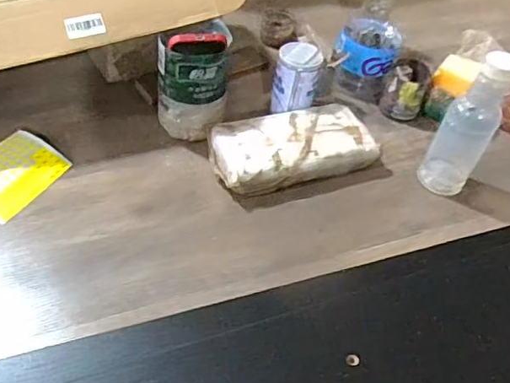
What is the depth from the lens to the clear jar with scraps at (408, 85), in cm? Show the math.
Edges: (416, 57), (391, 119)
Real size across the line of sight ≈ 11.0 cm
Size in pixels = sqrt((416 - 391)^2 + (119 - 57)^2) = 67 px
Focal length ≈ 500 px
Depth = focal length * real size / size in pixels = 500 * 11.0 / 67 = 82.1 cm
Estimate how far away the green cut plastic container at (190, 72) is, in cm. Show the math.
Edges: (196, 24), (196, 141)
Real size across the line of sight ≈ 17.2 cm
Size in pixels = 141 - 24 = 117 px
Depth = focal length * real size / size in pixels = 500 * 17.2 / 117 = 73.5 cm
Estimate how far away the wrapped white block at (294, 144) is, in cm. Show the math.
Edges: (211, 163), (372, 134)
Real size across the line of sight ≈ 23.8 cm
Size in pixels = sqrt((372 - 211)^2 + (163 - 134)^2) = 164 px
Depth = focal length * real size / size in pixels = 500 * 23.8 / 164 = 72.6 cm
